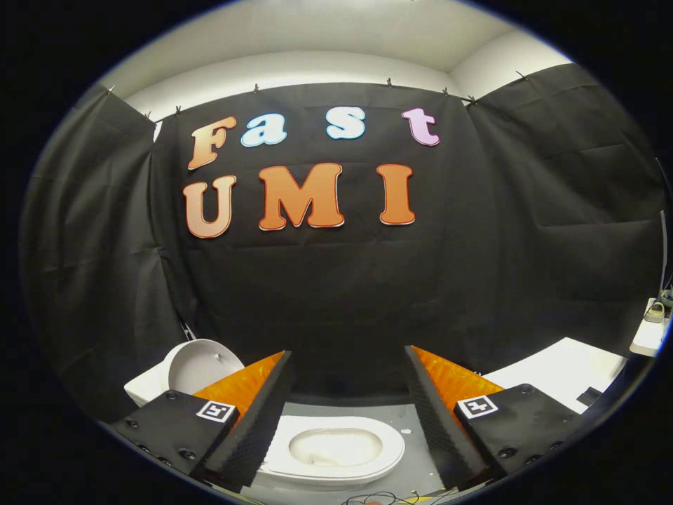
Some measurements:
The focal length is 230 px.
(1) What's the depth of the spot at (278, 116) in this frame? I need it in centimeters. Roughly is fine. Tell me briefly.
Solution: In this image, the depth of the spot at (278, 116) is roughly 107 centimeters.
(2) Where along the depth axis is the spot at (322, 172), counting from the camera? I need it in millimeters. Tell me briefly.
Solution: The distance from the camera to the spot at (322, 172) is 1027 millimeters.
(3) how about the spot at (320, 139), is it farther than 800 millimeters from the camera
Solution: yep
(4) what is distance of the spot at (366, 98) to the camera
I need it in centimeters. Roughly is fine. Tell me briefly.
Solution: The spot at (366, 98) appears at a camera distance of 110 centimeters.
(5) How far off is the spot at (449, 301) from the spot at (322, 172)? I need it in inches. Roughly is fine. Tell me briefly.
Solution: The distance separating the spot at (322, 172) and the spot at (449, 301) is roughly 37 inches.
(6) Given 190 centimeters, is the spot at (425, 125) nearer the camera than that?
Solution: yep
